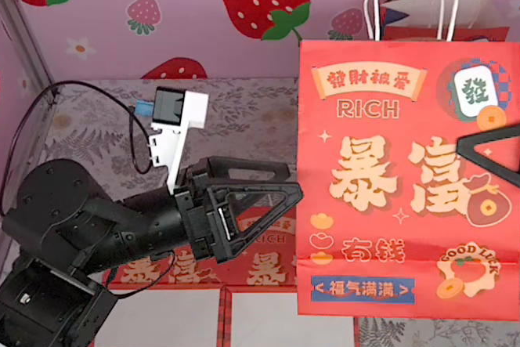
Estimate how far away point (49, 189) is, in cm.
43.5
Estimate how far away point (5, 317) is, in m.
0.459
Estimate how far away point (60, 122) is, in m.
1.183
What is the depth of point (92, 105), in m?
1.206
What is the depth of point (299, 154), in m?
0.547
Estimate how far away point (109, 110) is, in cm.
120.5
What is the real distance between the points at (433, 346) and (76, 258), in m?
0.621
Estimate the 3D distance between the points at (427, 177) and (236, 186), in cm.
19.1
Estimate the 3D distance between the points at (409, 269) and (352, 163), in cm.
11.6
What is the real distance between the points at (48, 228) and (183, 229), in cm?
10.5
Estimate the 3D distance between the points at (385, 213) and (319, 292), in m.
0.101
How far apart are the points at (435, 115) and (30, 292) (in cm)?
38.8
